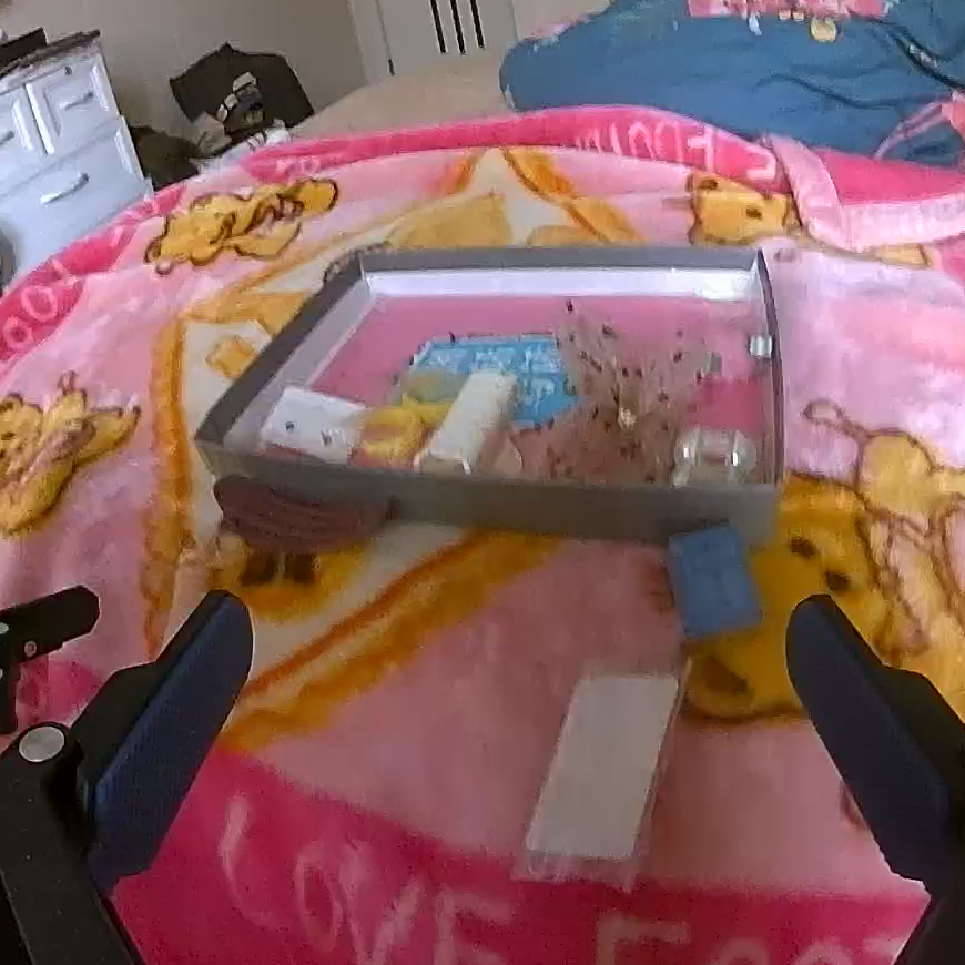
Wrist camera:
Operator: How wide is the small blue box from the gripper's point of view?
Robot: 31 millimetres.
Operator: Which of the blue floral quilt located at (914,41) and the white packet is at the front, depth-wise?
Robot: The white packet.
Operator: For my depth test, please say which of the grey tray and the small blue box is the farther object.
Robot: The grey tray.
